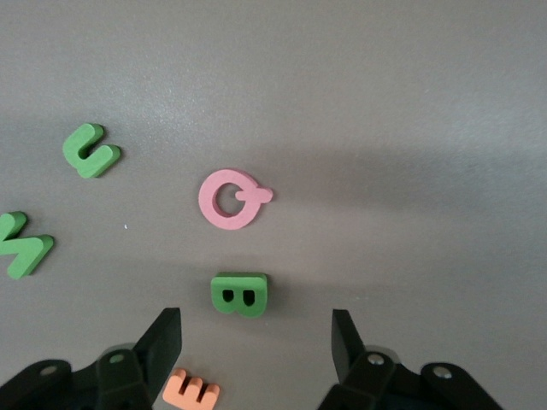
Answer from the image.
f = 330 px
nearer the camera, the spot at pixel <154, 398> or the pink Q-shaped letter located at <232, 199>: the spot at pixel <154, 398>
